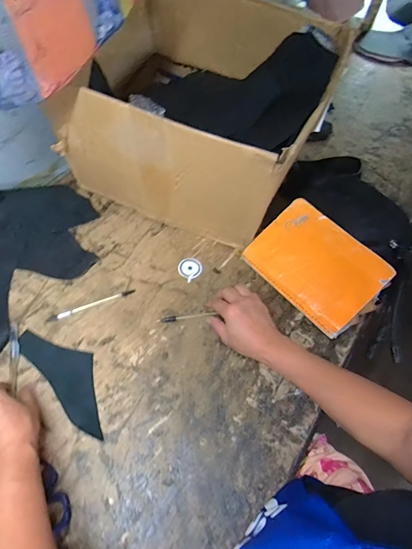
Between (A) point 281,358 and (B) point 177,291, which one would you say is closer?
(A) point 281,358

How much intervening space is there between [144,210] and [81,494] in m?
0.441

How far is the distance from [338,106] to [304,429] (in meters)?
0.752

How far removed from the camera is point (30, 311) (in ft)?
1.760

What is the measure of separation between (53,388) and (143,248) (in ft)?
0.861

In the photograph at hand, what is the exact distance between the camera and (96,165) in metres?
0.563

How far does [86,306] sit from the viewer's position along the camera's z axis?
1.799 ft

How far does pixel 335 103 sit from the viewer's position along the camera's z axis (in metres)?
0.855

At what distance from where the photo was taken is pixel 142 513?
411mm

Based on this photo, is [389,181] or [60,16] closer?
[60,16]

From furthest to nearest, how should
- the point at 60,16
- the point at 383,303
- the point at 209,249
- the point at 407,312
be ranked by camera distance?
the point at 407,312 → the point at 209,249 → the point at 383,303 → the point at 60,16

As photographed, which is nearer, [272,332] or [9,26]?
[9,26]

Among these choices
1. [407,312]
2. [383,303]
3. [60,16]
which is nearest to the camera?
[60,16]

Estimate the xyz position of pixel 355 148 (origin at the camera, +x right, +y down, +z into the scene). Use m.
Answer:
(0.338, -0.285, 0.786)

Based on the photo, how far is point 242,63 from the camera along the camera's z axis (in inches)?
27.13

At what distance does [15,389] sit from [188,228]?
365 millimetres

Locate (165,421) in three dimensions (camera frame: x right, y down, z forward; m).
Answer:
(-0.054, 0.198, 0.468)

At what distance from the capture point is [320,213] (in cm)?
57.6

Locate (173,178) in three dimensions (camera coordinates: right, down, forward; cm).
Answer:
(-4.8, -14.3, 51.4)

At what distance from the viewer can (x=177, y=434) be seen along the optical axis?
1.510 ft

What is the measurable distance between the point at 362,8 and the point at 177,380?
4.011 feet

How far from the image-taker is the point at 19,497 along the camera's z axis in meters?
0.334

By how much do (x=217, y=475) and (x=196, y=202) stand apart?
389 millimetres
